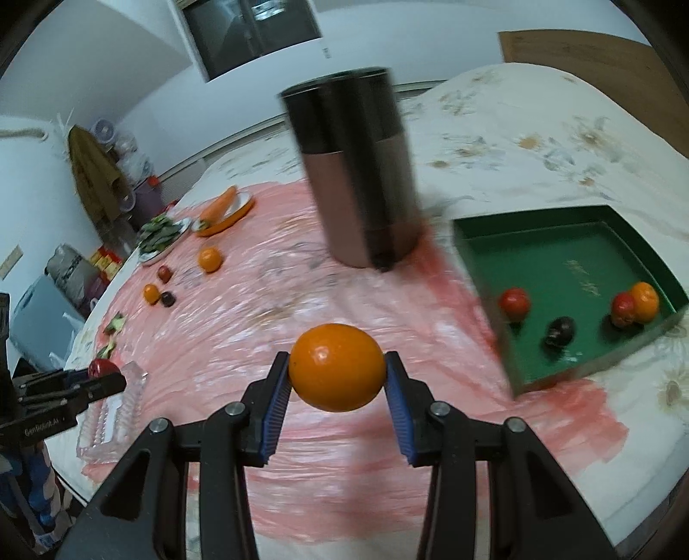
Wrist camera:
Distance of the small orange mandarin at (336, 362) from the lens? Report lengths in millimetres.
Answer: 98 mm, roughly.
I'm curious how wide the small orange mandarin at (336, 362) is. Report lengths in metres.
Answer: 0.040 m wide.
